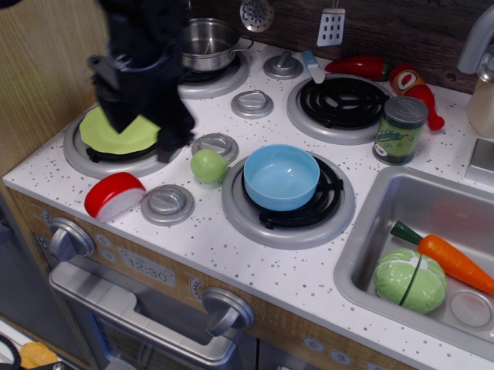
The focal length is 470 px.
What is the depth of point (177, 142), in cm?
38.0
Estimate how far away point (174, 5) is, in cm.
29.4
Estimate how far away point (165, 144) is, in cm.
37.4
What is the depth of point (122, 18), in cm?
29.0
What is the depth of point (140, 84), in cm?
33.5
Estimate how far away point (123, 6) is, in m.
0.293
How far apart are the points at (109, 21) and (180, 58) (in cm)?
6.8
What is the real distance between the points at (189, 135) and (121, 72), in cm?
6.9
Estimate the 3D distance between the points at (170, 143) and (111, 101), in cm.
6.4
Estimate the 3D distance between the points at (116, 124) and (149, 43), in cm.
12.6
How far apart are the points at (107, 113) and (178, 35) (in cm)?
11.4
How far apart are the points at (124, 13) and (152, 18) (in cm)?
2.5
